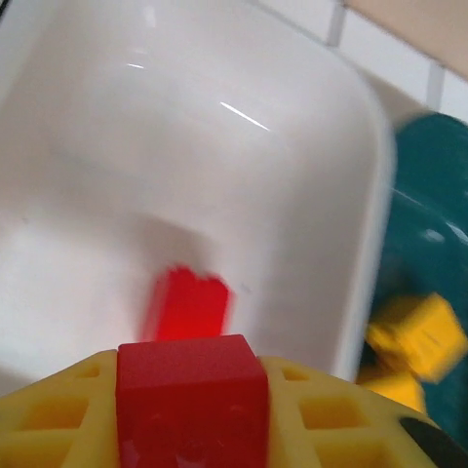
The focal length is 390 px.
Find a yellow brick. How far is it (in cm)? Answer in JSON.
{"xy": [414, 335], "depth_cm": 21.5}
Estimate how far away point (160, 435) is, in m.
0.068
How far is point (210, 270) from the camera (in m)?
0.216
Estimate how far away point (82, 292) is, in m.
0.192
